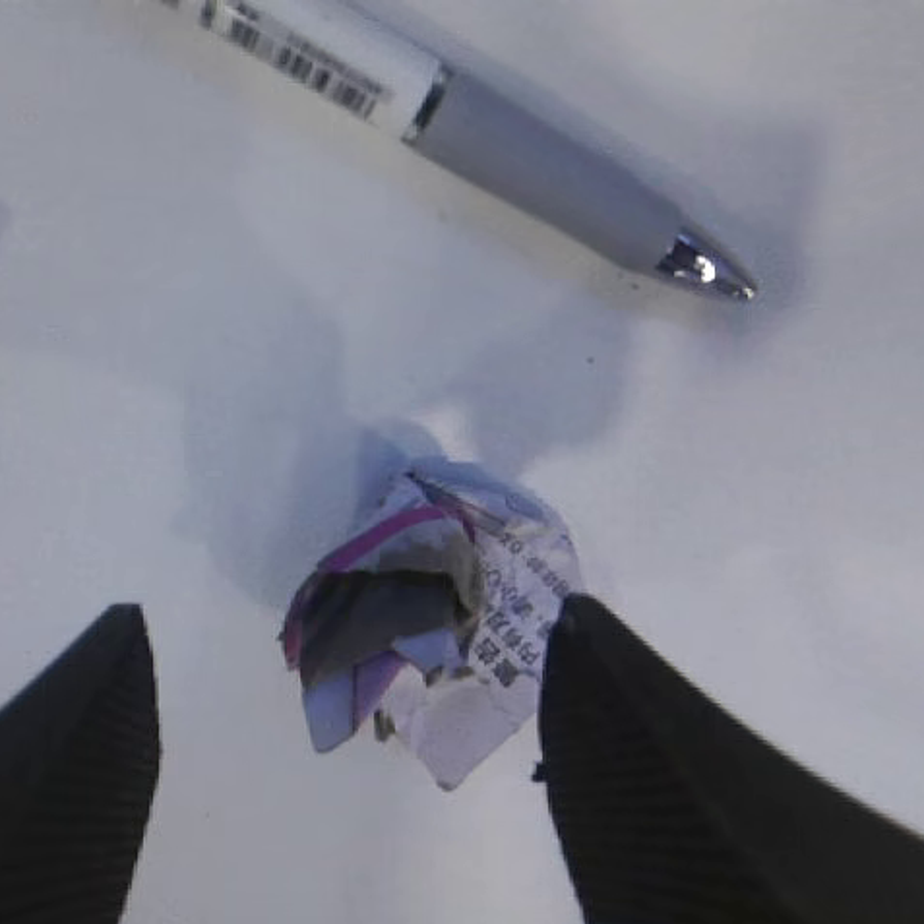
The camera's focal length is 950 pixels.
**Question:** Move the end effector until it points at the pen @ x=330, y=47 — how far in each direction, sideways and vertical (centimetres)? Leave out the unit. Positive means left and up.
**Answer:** 0.1, 6.7

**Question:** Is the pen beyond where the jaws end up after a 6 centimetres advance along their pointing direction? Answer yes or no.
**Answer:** No

